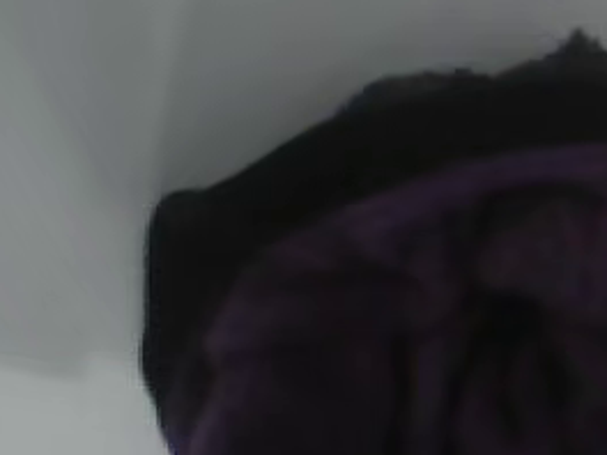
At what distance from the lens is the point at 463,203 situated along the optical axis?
4.96 inches

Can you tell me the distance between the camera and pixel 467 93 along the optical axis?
0.423 feet

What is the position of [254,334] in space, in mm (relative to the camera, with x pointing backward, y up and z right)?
(-136, -12, -6)

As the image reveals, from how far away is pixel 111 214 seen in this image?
18.4 centimetres

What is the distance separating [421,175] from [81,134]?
7.0cm

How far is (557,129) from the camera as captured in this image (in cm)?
12.3

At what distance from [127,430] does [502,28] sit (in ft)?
0.28

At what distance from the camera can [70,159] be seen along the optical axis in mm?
183

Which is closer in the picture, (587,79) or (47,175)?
(587,79)

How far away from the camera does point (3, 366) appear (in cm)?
19.2

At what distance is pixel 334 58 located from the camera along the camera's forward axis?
0.17 metres

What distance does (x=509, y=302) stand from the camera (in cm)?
12.6

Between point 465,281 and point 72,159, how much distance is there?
0.08 meters

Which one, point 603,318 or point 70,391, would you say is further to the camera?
point 70,391

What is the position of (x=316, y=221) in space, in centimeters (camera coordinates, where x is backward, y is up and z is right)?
(-13.7, 0.1, 0.1)

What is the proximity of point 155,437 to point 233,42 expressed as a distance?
0.06 meters

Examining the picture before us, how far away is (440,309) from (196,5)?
2.70 inches

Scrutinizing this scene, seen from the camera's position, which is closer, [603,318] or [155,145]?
[603,318]

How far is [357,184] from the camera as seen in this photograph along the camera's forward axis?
0.14 meters

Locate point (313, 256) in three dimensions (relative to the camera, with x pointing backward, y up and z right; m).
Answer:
(-0.134, -0.003, 0.001)

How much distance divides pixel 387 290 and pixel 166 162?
5.9 cm
